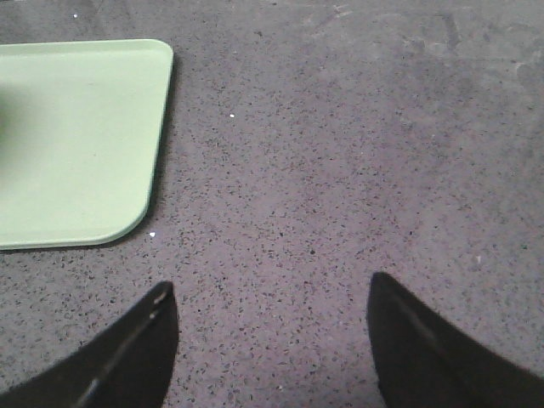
Q: What's the range from the camera to the spot at (19, 380)? Roughly is fine. Tell me briefly.
A: Roughly 25 centimetres from the viewpoint.
Q: Camera distance of the spot at (290, 341)? Roughly is fine. Tell me briefly.
A: Maybe 26 centimetres.
Q: How long would a straight line from the spot at (19, 380) to the spot at (371, 267) be? Roughly is fine. Tell me briefly.
A: Roughly 23 centimetres.
Q: I want to know how far the spot at (413, 32) is from the camera. Roughly is fine. Tell me briefly.
A: Depth: 48 centimetres.
Q: Report the depth value at the spot at (164, 306). Roughly is fine. Tell me briefly.
A: Somewhere near 10 centimetres.
Q: How far is the spot at (371, 267) from where the picture was taken? Roughly is fine. Tell me briefly.
A: 29 centimetres, roughly.
